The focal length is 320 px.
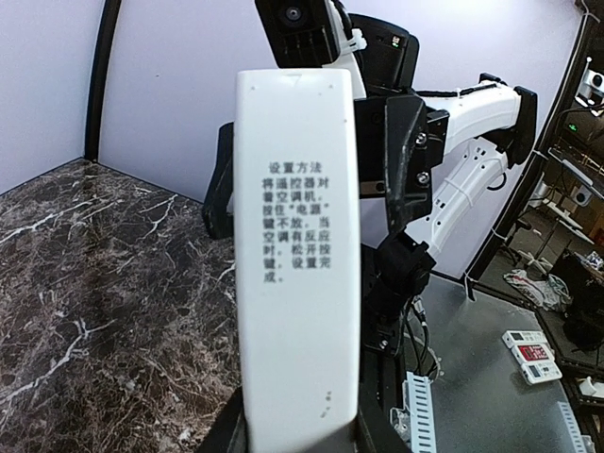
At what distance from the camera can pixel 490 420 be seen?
0.370 metres

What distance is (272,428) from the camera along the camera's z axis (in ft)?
0.226

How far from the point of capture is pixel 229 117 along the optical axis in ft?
2.157

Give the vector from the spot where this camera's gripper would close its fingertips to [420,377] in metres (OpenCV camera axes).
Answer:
(0.185, 0.169, 0.329)

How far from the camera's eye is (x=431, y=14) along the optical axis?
1.601ft

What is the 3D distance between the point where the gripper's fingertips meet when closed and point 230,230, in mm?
83

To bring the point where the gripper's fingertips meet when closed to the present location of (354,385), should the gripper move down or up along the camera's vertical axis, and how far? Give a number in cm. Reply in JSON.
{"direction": "up", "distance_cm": 1.7}

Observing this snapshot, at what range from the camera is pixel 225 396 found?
0.322 meters

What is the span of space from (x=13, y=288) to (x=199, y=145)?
1.611ft

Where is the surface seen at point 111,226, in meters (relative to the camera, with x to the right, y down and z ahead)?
(-0.317, -0.001, 0.504)

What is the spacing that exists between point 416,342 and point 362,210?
31.7 centimetres

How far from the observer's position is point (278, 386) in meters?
0.068

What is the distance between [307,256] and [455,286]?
743 mm

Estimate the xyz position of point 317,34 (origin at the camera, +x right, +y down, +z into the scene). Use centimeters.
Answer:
(1.3, -10.3, 15.1)

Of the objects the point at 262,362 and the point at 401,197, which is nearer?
the point at 262,362

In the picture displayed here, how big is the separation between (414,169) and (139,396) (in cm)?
33.4

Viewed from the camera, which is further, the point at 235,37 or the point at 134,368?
the point at 235,37

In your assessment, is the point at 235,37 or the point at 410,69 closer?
the point at 410,69

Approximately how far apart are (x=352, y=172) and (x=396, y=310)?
1.538ft

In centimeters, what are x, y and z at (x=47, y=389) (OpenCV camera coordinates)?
(-25.9, 17.0, 24.2)

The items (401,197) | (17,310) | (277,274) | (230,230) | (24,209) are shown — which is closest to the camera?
(277,274)

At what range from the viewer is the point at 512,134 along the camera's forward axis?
37.8 centimetres

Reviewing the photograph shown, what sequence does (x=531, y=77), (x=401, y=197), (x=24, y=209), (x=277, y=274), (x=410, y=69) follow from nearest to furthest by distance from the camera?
(x=277, y=274) < (x=401, y=197) < (x=410, y=69) < (x=24, y=209) < (x=531, y=77)

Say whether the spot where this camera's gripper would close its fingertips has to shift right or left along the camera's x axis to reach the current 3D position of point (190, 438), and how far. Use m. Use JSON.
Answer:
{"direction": "left", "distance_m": 0.106}

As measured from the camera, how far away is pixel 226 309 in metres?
0.439

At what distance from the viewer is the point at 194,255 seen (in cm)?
51.8
